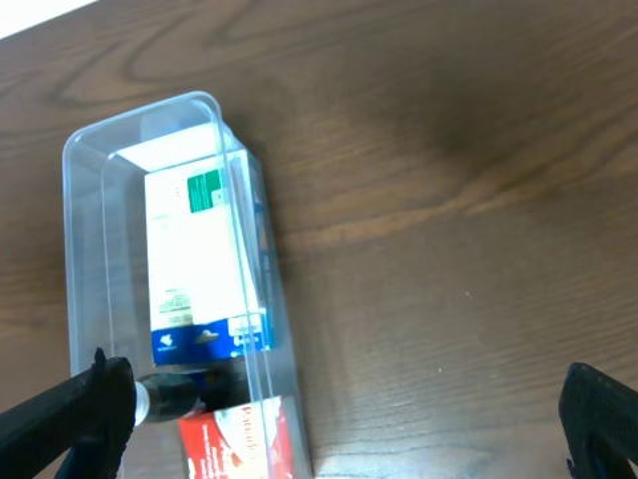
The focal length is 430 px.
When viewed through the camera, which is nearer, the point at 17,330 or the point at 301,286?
the point at 301,286

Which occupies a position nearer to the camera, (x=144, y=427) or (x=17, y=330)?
(x=144, y=427)

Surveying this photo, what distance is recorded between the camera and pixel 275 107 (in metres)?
0.41

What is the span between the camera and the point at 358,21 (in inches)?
15.90

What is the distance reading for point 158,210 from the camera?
0.38m

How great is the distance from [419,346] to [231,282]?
15.5 centimetres

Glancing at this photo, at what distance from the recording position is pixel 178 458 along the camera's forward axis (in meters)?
0.37

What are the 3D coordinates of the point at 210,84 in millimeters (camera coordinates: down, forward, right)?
(-155, 436, -107)

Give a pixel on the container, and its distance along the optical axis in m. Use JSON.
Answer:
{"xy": [166, 281], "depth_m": 0.367}

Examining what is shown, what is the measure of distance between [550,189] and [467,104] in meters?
0.10

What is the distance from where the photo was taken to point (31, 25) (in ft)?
1.71

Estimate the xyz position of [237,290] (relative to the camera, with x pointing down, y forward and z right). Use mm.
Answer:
(40, 341, -63)

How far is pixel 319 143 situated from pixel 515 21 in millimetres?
200

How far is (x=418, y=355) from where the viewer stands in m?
0.33

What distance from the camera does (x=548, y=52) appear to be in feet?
1.14

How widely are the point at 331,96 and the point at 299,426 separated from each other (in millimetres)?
286

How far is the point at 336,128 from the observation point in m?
0.39

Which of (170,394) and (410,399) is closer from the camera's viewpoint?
(170,394)
